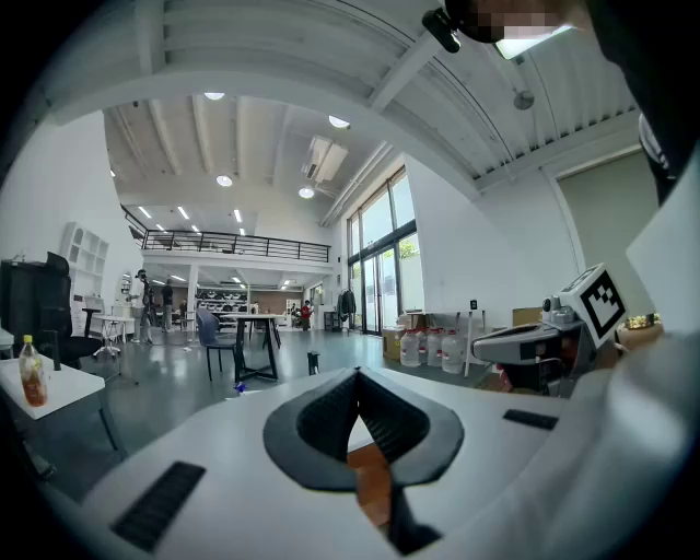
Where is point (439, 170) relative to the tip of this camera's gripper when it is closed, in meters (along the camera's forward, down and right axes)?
(1.448, -1.374, 0.990)

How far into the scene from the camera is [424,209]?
2.841 metres

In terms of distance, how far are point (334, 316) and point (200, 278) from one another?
5825 mm

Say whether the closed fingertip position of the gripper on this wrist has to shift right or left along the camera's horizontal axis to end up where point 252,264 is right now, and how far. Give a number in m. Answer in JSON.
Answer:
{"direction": "left", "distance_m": 3.644}

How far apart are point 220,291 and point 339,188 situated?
5.719 metres

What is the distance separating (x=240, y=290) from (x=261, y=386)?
16.645 feet

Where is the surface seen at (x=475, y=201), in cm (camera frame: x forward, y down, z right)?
(198.1, -123.1, 182.5)

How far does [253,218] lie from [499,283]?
839.8 centimetres

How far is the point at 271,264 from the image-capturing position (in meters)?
5.742

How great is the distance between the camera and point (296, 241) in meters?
6.463

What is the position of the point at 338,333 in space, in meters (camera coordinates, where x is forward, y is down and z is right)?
(5.488, 1.670, -0.482)

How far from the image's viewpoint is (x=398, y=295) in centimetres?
382.4

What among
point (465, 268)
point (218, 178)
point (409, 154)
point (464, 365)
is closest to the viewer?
point (409, 154)

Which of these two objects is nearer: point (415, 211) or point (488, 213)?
point (488, 213)

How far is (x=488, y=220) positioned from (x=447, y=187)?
3.164ft

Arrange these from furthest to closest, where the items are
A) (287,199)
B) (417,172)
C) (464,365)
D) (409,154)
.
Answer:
(287,199)
(417,172)
(464,365)
(409,154)

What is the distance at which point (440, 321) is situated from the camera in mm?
2277

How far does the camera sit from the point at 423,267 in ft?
9.480

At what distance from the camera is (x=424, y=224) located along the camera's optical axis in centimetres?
285.6

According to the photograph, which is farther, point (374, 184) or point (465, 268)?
point (374, 184)

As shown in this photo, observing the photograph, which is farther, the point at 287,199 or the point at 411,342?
the point at 287,199

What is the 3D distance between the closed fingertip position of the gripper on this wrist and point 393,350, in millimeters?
2662

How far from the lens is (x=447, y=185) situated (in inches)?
92.85

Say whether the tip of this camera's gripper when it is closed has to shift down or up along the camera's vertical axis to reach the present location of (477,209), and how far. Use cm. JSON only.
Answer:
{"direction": "up", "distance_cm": 115.4}

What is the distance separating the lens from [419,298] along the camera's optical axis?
335.3 centimetres

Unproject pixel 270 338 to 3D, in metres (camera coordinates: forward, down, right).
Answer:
(1.735, 0.625, -0.940)

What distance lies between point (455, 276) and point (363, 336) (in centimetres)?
315.1
